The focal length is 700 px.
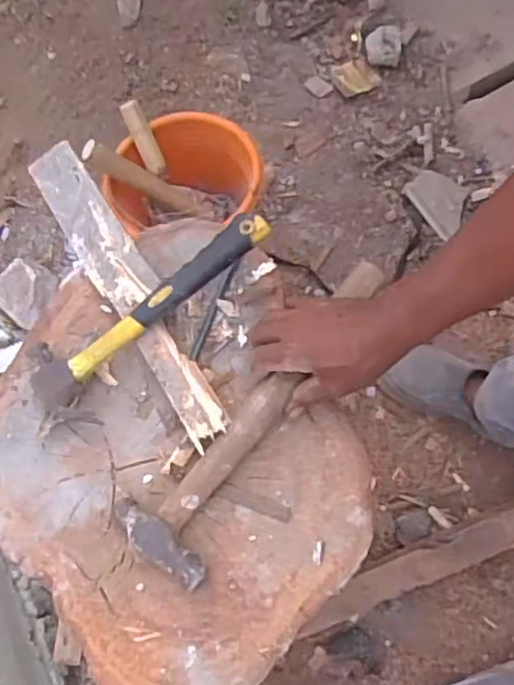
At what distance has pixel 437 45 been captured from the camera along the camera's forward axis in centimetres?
145.3

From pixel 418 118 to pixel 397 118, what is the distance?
0.042m

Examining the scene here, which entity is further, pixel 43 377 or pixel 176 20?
pixel 176 20

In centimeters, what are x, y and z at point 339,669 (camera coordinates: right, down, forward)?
(12.9, 51.6, 106.1)

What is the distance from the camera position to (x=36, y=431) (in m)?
0.636

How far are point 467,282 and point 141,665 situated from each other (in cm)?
39.9

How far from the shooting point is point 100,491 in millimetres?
612

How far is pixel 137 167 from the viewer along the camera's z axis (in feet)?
3.694

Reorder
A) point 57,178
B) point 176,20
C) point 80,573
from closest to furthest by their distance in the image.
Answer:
point 80,573
point 57,178
point 176,20

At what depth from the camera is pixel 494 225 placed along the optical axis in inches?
18.53

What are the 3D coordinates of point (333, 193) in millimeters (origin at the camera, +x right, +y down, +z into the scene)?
(140, -272, 1320)

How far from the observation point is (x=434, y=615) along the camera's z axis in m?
1.077

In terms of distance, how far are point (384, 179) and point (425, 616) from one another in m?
0.792

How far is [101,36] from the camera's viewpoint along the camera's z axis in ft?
4.536

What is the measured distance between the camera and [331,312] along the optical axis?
0.589 metres

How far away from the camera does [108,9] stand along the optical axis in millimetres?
1386

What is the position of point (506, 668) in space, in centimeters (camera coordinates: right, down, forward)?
(36.6, 47.9, 100.0)

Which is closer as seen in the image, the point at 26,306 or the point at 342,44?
the point at 26,306

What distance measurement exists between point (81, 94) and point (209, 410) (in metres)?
0.963

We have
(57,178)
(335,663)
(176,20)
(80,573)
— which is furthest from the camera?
(176,20)

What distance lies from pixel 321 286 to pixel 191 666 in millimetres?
805

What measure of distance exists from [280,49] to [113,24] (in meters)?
0.328

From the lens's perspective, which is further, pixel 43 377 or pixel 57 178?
pixel 57 178
